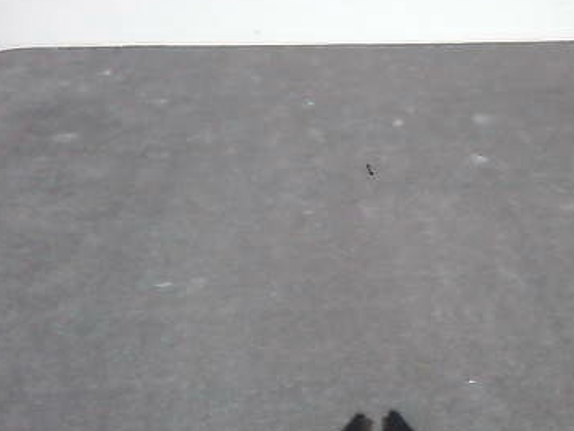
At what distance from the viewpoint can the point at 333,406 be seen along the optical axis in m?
0.292

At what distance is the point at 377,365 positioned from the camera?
0.312m

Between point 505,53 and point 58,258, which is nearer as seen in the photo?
point 58,258

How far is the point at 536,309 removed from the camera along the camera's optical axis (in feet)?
1.108

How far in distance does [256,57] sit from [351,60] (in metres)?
0.088

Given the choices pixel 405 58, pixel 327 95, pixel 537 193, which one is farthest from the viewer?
pixel 405 58

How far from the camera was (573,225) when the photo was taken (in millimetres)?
402

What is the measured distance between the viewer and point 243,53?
70.3 centimetres

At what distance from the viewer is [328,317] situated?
0.344 m

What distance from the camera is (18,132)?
0.555 meters

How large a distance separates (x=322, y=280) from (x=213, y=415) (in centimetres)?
10.2

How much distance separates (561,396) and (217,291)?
0.172m

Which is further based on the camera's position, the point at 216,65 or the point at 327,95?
the point at 216,65

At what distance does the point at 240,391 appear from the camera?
305 millimetres

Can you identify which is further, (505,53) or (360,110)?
(505,53)

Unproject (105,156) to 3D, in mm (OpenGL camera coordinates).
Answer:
(-120, 38, -511)

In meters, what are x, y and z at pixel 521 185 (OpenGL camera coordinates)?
(0.147, 0.019, -0.447)

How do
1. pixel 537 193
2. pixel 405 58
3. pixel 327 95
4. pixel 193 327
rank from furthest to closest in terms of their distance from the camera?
1. pixel 405 58
2. pixel 327 95
3. pixel 537 193
4. pixel 193 327

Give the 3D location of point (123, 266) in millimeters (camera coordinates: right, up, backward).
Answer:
(-84, -27, -393)

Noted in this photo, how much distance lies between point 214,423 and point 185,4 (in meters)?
0.492

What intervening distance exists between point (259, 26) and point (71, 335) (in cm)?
42.9

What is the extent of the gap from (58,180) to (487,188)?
270 millimetres

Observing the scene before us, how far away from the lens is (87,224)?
43.3 cm
